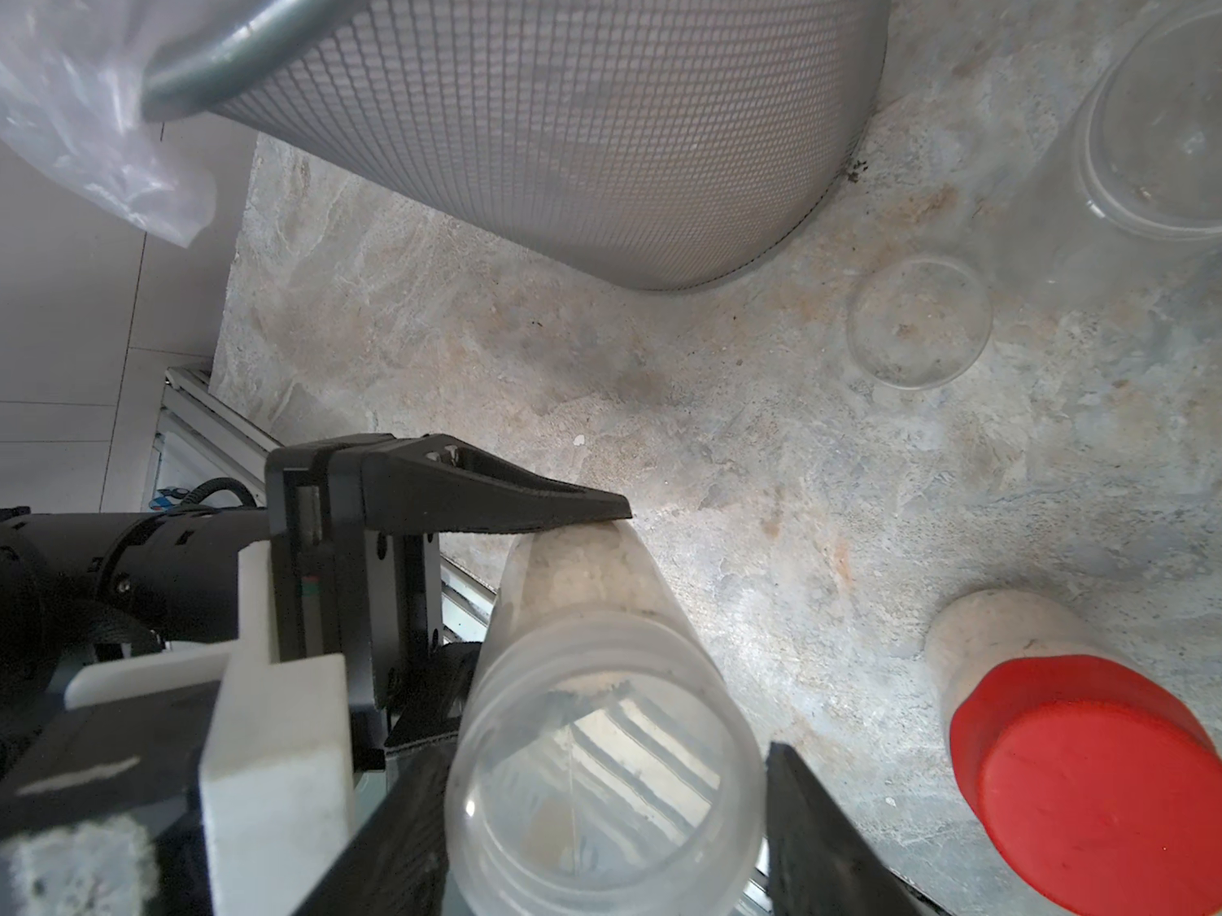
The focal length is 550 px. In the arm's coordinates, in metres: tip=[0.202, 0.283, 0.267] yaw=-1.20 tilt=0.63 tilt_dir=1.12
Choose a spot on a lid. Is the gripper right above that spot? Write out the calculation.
Lid: at (1102, 791)
Where the gripper would land: (793, 542)
Gap right in the image ≈ 0.106 m
Gap up in the image ≈ -0.044 m
Image right, in the arm's axes = (cos(yaw), sin(yaw)) = (cos(-1.20), sin(-1.20)) = (0.362, -0.932)
Image up, in the arm's axes = (-sin(yaw), cos(yaw)) = (0.932, 0.362)
Move = gap right × image right + gap up × image up = 0.106 × (0.362, -0.932) + (-0.044) × (0.932, 0.362) = (-0.003, -0.115) m
Target = tip + move = (0.202, 0.283) + (-0.003, -0.115) = (0.199, 0.168) m
Distance to move = √((-0.003)² + (-0.115)²) = 0.115 m
Lined up (within 0.02 m)? 0.115 ≥ 0.02, so no
